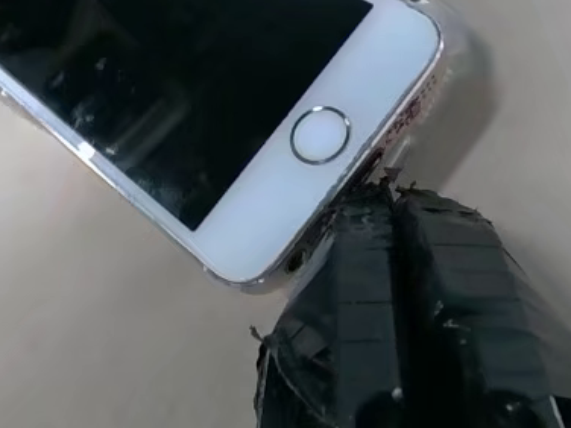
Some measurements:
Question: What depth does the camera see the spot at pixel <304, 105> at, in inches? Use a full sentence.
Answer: The depth of the spot at pixel <304, 105> is 4.0 in.

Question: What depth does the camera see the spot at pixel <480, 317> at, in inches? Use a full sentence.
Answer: The depth of the spot at pixel <480, 317> is 2.4 in.

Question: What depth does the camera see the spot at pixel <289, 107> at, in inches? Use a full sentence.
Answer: The depth of the spot at pixel <289, 107> is 4.0 in.

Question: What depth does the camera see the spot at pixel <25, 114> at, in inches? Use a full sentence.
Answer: The depth of the spot at pixel <25, 114> is 5.1 in.

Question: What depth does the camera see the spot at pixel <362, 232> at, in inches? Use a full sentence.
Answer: The depth of the spot at pixel <362, 232> is 3.1 in.

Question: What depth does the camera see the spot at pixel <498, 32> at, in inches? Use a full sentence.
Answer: The depth of the spot at pixel <498, 32> is 4.2 in.

